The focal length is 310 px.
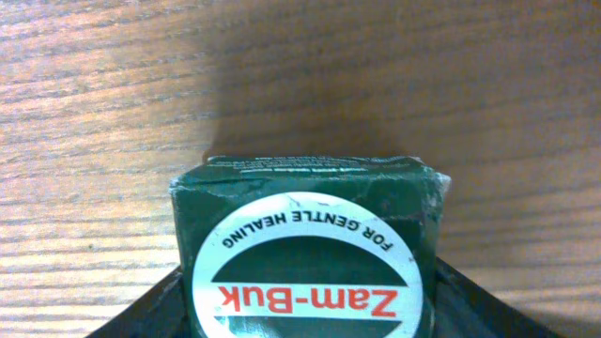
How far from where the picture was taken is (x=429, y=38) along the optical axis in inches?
3.26

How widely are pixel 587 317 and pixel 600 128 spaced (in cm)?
6.1

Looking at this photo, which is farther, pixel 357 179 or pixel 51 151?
pixel 51 151

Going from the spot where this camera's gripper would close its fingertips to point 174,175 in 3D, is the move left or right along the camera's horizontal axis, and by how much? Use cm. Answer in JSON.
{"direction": "left", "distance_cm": 4.0}

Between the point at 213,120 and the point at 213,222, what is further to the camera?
the point at 213,120

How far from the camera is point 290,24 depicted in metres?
0.09

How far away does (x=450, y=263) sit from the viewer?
0.10m

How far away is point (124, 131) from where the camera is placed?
0.10m

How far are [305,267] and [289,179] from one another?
21 millimetres

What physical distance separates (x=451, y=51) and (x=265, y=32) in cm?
5.2

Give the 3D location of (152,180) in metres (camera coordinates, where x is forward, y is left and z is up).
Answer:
(0.099, 0.047, -0.004)

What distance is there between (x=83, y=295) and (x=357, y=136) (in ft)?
0.38

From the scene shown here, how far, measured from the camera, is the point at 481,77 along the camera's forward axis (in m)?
0.08

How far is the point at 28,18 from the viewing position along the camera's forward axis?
0.09m

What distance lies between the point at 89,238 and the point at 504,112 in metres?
0.14

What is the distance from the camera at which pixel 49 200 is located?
0.10m

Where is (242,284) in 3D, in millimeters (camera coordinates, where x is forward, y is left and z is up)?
(73, 13, -28)

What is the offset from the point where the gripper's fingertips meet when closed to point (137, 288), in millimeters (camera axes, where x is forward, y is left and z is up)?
(15, 58, -9)

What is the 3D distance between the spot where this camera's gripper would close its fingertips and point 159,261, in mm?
50

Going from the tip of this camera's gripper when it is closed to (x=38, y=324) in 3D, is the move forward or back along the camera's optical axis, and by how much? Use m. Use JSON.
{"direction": "forward", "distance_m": 0.022}

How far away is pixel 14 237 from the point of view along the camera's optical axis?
109mm

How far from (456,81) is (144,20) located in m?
0.09

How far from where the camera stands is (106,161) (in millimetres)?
99

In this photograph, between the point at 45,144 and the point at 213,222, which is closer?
the point at 213,222

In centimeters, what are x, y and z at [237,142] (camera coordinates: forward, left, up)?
(9.4, 1.9, 0.8)
